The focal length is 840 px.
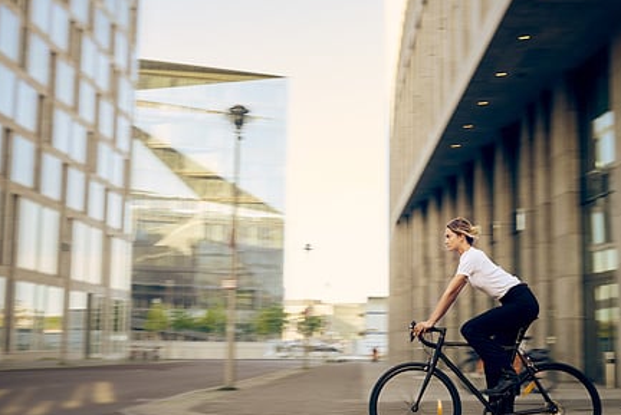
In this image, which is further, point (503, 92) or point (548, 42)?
point (503, 92)

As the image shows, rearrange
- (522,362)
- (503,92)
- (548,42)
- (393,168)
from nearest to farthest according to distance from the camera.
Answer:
(522,362) < (548,42) < (503,92) < (393,168)

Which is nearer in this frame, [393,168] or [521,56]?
[521,56]

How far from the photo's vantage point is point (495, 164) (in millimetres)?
31392

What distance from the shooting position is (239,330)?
75100mm

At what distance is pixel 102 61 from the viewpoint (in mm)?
58864

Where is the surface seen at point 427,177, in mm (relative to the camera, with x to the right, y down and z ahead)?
(5436, -1389, 39290)

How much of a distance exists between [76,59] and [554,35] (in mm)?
40280

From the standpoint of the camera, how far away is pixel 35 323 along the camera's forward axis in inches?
1866

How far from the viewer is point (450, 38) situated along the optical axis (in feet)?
97.1

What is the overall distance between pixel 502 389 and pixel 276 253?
6936cm

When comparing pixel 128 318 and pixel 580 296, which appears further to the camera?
pixel 128 318

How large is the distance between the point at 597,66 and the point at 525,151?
5579 mm

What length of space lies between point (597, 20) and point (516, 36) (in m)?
1.84

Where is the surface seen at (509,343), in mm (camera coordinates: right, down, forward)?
(1613, 1107, 6800)

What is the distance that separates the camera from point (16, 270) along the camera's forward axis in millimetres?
44968

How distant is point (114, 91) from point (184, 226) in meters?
15.4

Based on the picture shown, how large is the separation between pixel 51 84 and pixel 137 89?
77.4 ft

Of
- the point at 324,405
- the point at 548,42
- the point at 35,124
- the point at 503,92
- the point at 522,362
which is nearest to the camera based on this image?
the point at 522,362

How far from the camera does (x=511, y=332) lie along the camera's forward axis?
267 inches

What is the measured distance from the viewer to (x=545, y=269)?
24431 millimetres

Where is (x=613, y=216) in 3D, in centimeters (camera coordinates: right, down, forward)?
(690, 20, 1930)

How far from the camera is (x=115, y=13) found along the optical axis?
61.9 metres
